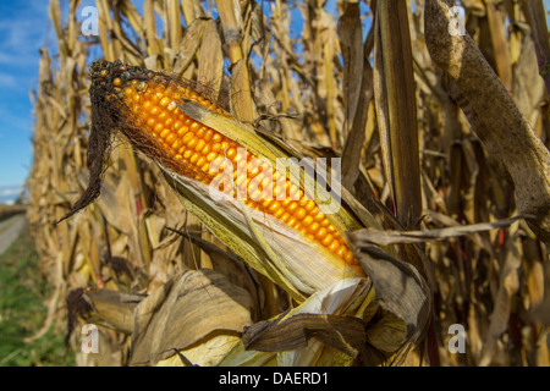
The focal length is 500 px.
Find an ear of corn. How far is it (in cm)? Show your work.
Pixel: (246, 164)
Edges: (94, 64), (346, 276)
Size in the image = √((346 − 94)² + (276 − 64)²) = 329 px
Real size ≈ 18.7 cm
Distance = focal length × real size / size in the image = 500 × 18.7 / 329 = 28.4 cm
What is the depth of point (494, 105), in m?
0.248
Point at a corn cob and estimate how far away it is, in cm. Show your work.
Pixel: (205, 147)
Edges: (91, 69), (357, 262)
Size in the image = √((357 − 91)² + (262 − 69)²) = 329 px
Real size ≈ 18.8 cm
Distance = focal length × real size / size in the image = 500 × 18.8 / 329 = 28.6 cm
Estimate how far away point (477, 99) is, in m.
0.251
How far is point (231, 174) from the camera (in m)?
0.275
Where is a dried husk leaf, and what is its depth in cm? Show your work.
Pixel: (188, 315)
Edges: (132, 341), (246, 291)
Size in the image = √((246 − 132)² + (341 − 291)²) = 124 px
Real size ≈ 8.5 cm
Distance = focal length × real size / size in the image = 500 × 8.5 / 124 = 34.3 cm
